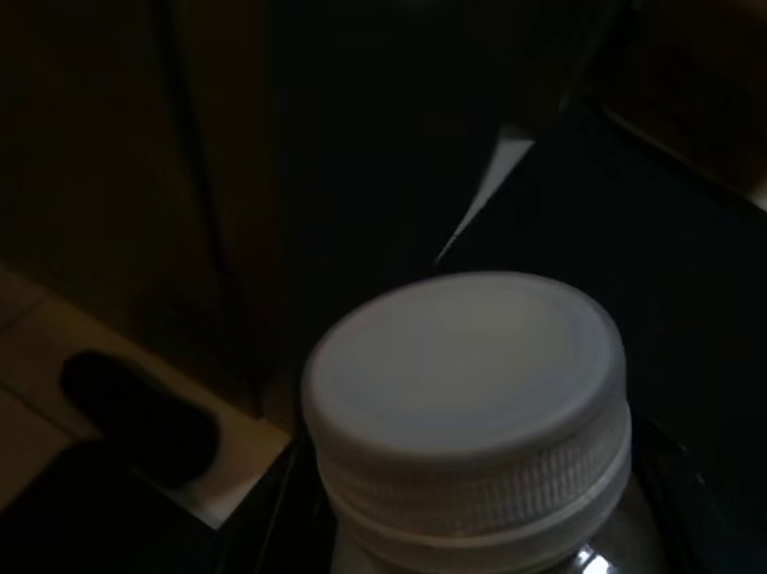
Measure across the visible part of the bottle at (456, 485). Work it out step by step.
True size ≈ 3.4 cm
Endpoints: (330, 499), (629, 467)
Size in the image = √((629 − 330)² + (499 − 467)²) = 301 px
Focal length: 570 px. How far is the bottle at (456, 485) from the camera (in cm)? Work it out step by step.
Distance = focal length × true size ÷ size in the image = 570 × 3.4 ÷ 301 = 6.4 cm
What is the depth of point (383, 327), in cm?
6.9
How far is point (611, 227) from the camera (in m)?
0.95
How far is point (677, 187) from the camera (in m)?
1.02
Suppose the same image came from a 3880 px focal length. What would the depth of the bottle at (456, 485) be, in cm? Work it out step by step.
Distance = focal length × true size ÷ size in the image = 3880 × 3.4 ÷ 301 = 43.8 cm
